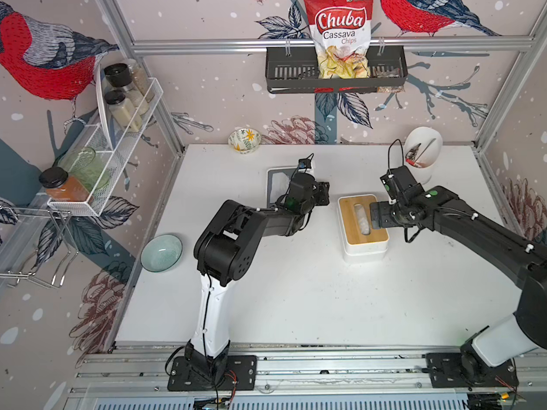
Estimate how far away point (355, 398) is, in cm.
71.9
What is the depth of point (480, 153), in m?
1.273
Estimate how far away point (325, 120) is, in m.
1.213
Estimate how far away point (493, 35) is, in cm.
96.4
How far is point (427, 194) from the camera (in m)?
0.627
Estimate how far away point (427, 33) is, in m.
0.962
